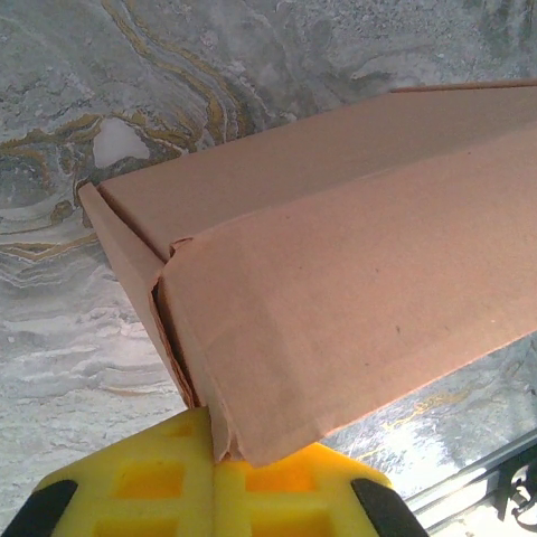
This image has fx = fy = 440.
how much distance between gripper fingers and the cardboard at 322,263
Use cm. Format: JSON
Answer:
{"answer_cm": 4.3}
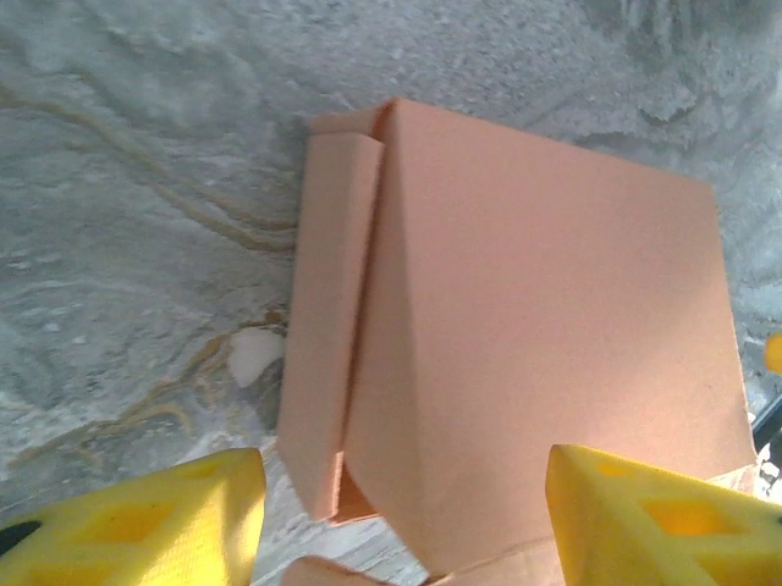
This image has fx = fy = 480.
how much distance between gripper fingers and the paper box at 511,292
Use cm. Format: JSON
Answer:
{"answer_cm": 5.1}
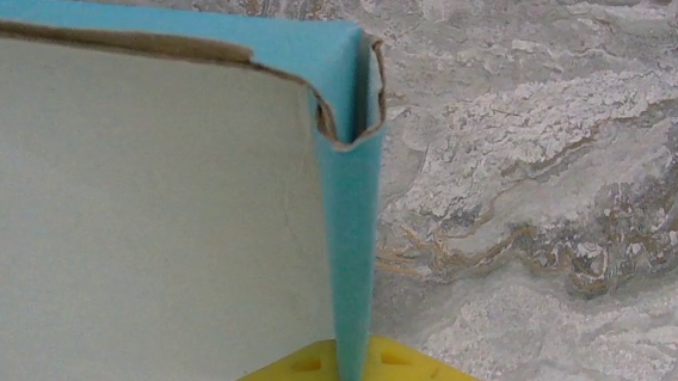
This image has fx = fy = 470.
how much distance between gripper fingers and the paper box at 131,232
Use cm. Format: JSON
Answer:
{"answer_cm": 7.9}
